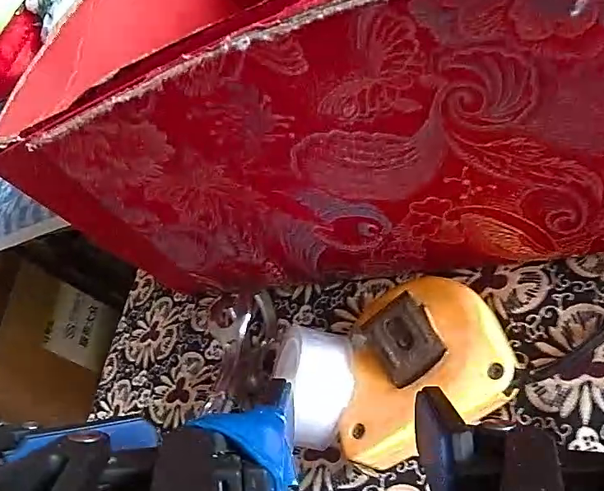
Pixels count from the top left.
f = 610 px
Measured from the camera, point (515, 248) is 0.196 m away.
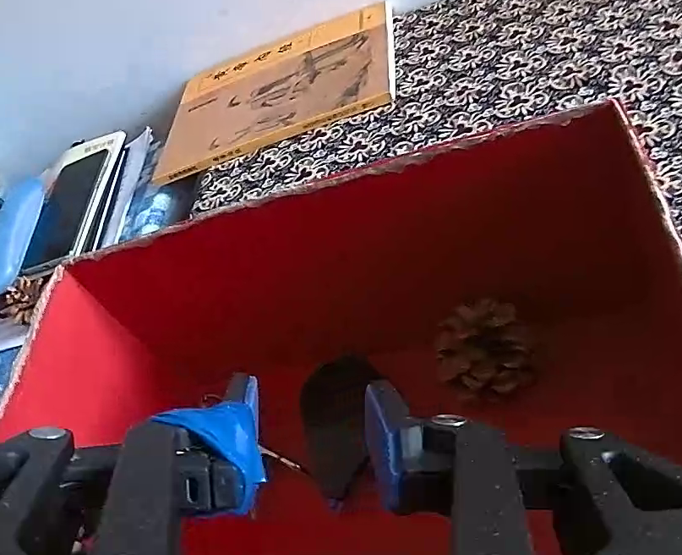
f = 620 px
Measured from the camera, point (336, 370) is 0.335 m away.
